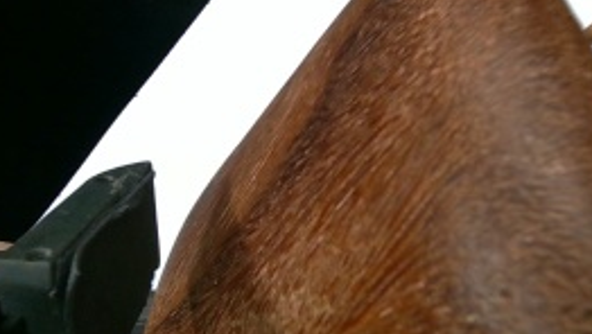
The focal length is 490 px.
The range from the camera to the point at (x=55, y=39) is 45.2in.
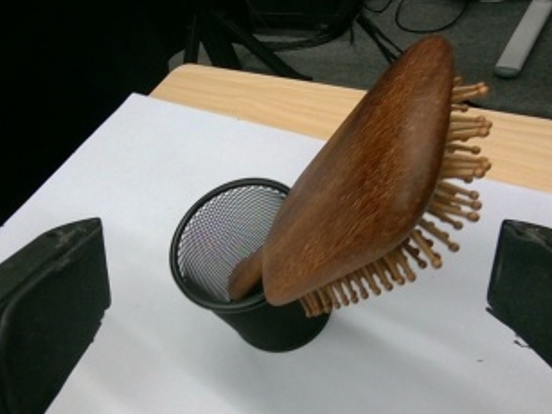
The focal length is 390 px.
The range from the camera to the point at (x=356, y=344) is 10.8in.
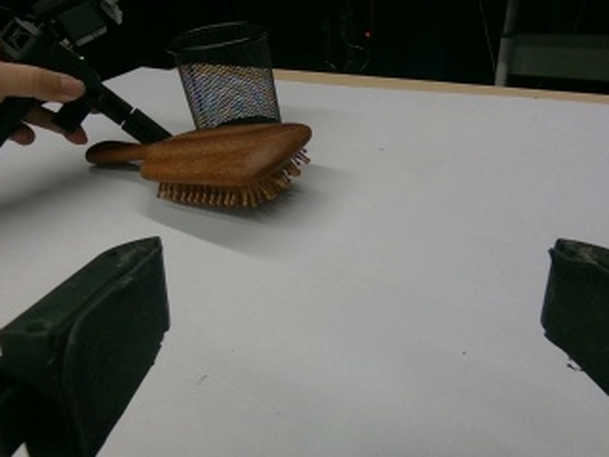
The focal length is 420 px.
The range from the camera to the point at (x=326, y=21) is 70.8in.
